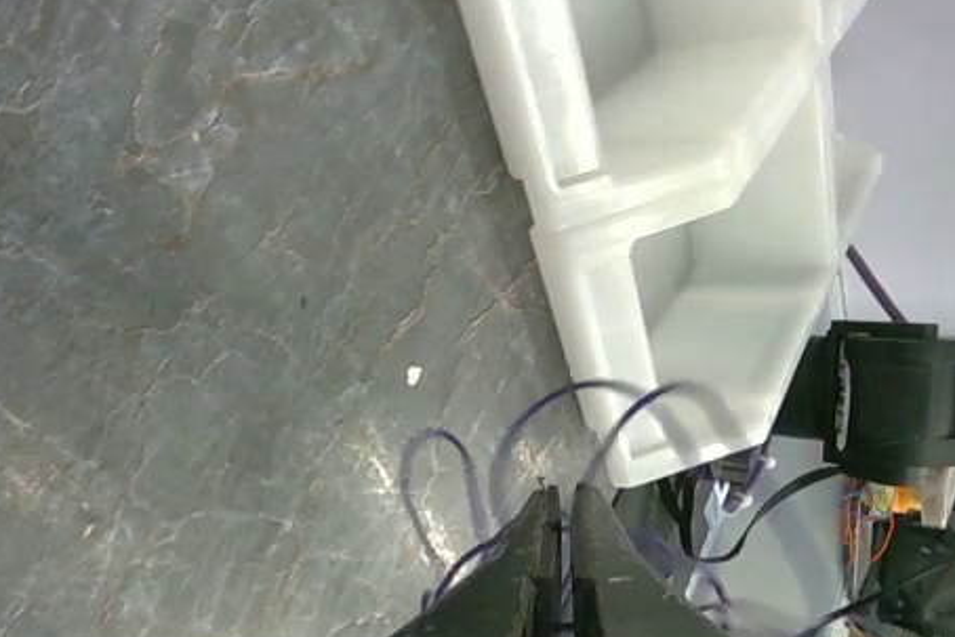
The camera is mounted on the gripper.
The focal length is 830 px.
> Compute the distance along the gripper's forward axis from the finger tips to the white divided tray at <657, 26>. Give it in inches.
12 in
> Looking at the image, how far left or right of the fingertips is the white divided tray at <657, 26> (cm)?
Right 4 cm
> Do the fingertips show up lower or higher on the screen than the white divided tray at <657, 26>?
Lower
